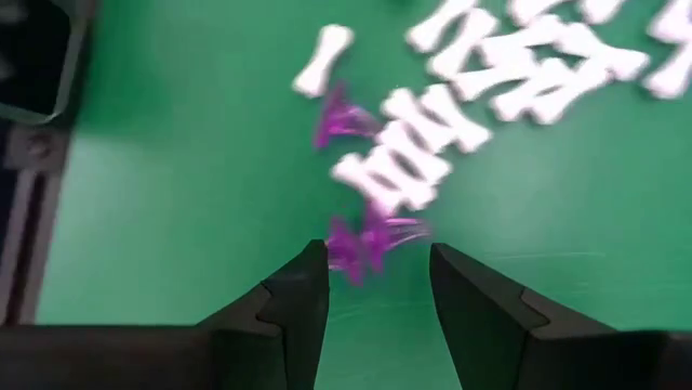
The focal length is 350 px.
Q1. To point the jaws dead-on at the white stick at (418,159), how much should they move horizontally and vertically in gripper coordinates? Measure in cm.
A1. Right by 1.2 cm, then up by 2.6 cm

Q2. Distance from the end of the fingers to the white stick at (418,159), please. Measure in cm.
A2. About 3.3 cm

